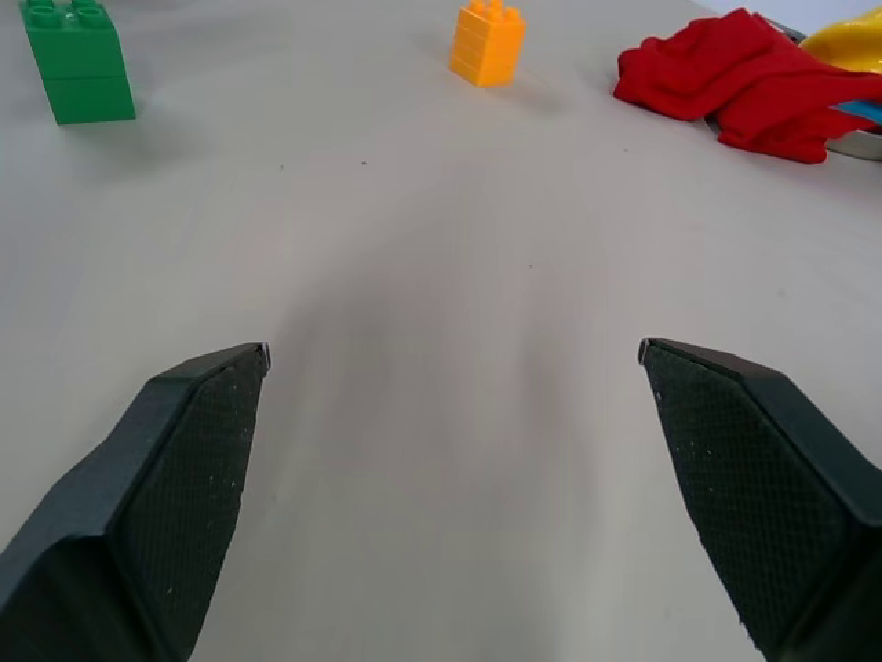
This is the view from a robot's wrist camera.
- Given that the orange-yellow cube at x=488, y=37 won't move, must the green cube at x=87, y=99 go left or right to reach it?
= right
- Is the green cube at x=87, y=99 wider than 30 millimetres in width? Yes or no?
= no
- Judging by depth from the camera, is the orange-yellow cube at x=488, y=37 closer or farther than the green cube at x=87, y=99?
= farther
